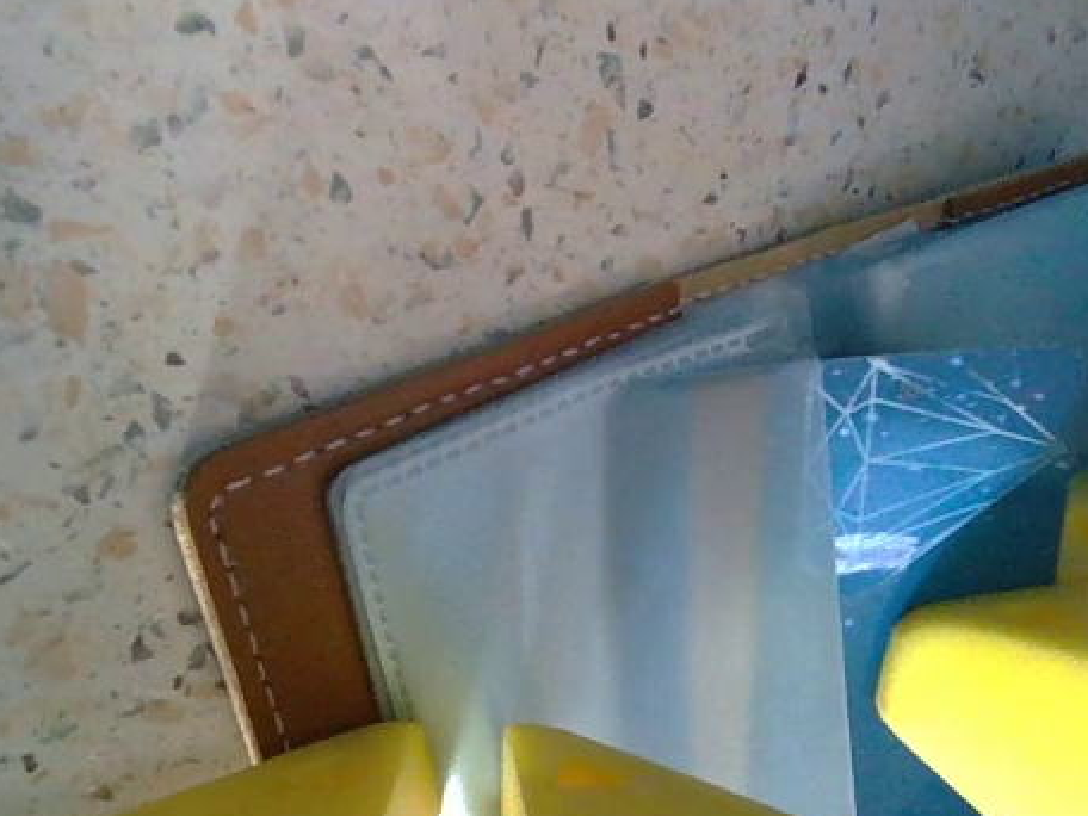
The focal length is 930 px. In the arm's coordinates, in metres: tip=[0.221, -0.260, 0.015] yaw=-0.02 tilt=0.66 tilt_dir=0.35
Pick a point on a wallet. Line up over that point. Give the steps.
Wallet: pixel (1077, 254)
Where the gripper would land: (452, 768)
Offset right in the image ~ 0.100 m
Offset up in the image ~ 0.048 m
Image right, in the arm's axes = (cos(yaw), sin(yaw)) = (cos(-0.02), sin(-0.02)) = (1.000, -0.020)
Image up, in the arm's axes = (-sin(yaw), cos(yaw)) = (0.020, 1.000)
Move = offset right * image right + offset up * image up = 0.100 * (1.000, -0.020) + 0.048 * (0.020, 1.000) = (0.101, 0.046) m
New position = tip + move = (0.221, -0.260) + (0.101, 0.046) = (0.322, -0.214) m
Distance to move = sqrt(0.101**2 + 0.046**2) = 0.111 m
Lined up to begin with (within 0.02 m)? 0.111 >= 0.02, so no
